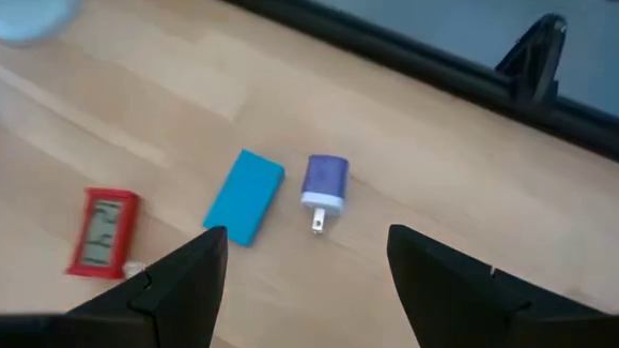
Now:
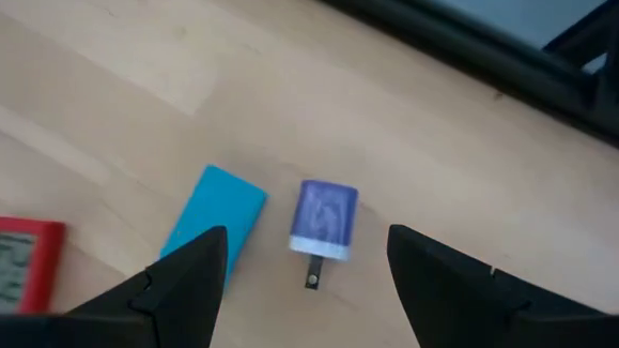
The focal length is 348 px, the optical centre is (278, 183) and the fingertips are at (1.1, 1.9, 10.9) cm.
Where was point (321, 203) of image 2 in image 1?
[322, 169]
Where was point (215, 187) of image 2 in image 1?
[247, 165]
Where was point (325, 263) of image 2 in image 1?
[327, 212]
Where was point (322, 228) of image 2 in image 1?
[324, 186]
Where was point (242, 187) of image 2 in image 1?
[266, 164]
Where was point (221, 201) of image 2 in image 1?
[252, 175]
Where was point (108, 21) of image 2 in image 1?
[170, 57]
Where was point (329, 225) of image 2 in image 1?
[329, 183]
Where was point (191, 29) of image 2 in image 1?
[228, 61]
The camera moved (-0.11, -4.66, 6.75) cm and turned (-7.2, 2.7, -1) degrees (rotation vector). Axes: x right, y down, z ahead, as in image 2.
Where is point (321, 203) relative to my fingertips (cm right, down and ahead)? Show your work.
Match in image 1: (322, 169)
Lens distortion: small
Without the rotation = (322, 169) rotated by (7.2, -2.7, 1) degrees = (306, 126)
Parallax in y = 126 - 203 = -77 px
Pixels from centre = 126 - 183 = -57 px
Depth = (focal length * move down - pixels from centre * move ahead) / parallax = (348 * (-4.66) - (-57) * 6.75) / (-77) = (-1621.68 - (-384.75)) / (-77) = -1236.93 / (-77) = 16.1 cm
Right of the camera = (x - centre x) * depth / focal length = (321 - 278) * 16.1 / 348 = 2.0 cm
Down from the camera = (y - centre y) * depth / focal length = (203 - 183) * 16.1 / 348 = 0.9 cm
Offset = (right, down, depth) - fingertips = (2.0, 0.9, 16.1) - (1.1, 1.9, 10.9) = (0.9, -1.0, 5.2) cm
If I closed now, would that point be between the fingertips? no
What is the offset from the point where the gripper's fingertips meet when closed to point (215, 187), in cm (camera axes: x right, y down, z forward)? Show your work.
Match in image 1: (247, 165)
Lens distortion: small
Without the rotation = (247, 165) rotated by (7.2, -2.7, 1) degrees = (231, 120)
Parallax in y = 120 - 187 = -67 px
Pixels from centre = 120 - 183 = -63 px
Depth = (focal length * move down - pixels from centre * move ahead) / parallax = (348 * (-4.66) - (-63) * 6.75) / (-67) = (-1621.68 - (-425.25)) / (-67) = -1196.43 / (-67) = 17.9 cm
Right of the camera = (x - centre x) * depth / focal length = (215 - 278) * 17.9 / 348 = -3.2 cm
Down from the camera = (y - centre y) * depth / focal length = (187 - 183) * 17.9 / 348 = 0.2 cm
Offset = (right, down, depth) - fingertips = (-3.2, 0.2, 17.9) - (1.1, 1.9, 10.9) = (-4.3, -1.7, 7.0) cm
If I closed now, would that point be between the fingertips? no
